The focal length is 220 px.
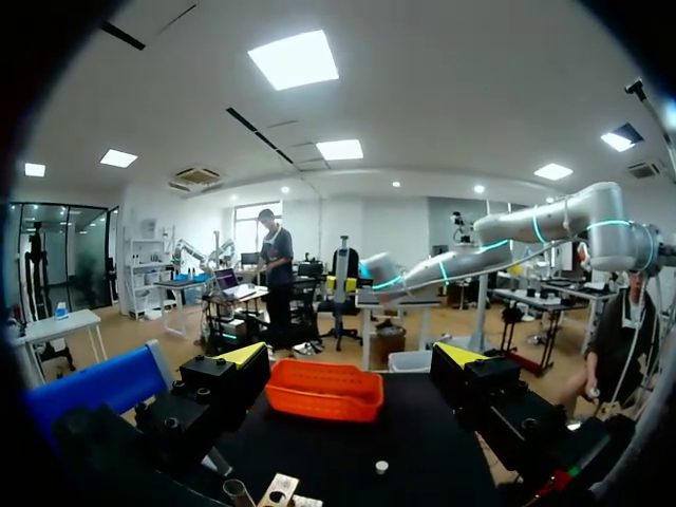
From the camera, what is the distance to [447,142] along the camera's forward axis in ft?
8.24

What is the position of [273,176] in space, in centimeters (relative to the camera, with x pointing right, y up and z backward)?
(-142.1, 164.7, -382.4)

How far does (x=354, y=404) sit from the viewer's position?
0.42m

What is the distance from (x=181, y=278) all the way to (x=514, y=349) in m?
4.76

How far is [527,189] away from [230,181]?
20.570ft

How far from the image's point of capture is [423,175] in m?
3.68

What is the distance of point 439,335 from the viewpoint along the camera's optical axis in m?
2.90

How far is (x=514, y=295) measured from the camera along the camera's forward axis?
6.215 ft

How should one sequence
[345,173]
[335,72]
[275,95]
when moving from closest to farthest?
[335,72] → [275,95] → [345,173]

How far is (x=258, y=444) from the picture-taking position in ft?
1.09

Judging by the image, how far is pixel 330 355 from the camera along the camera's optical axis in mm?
2398

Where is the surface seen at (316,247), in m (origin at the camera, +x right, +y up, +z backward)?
(-0.777, 0.404, -5.357)

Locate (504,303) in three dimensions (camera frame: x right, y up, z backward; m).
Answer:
(3.635, -0.916, -4.279)

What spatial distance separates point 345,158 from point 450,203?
312.3 cm

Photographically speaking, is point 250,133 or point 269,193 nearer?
point 250,133

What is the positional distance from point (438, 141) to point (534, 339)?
305.3cm

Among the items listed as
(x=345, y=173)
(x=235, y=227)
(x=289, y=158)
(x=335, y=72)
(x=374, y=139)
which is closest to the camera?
(x=335, y=72)

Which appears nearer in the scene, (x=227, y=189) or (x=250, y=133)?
(x=250, y=133)

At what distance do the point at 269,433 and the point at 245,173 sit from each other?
4227 millimetres

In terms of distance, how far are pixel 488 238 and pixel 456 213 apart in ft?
5.61

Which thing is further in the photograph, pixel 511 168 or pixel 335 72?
pixel 511 168

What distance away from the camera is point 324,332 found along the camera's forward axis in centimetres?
302.2

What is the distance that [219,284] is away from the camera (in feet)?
6.31
